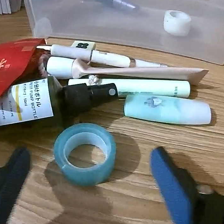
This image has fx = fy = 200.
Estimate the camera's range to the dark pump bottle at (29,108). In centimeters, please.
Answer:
approximately 12.2 centimeters
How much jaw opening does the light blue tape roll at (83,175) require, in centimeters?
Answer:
approximately 4.0 centimeters
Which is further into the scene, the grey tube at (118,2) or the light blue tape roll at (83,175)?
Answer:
the grey tube
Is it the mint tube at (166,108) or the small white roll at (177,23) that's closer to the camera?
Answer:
the mint tube
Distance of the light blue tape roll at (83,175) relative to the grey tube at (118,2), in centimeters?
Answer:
approximately 17.0 centimeters
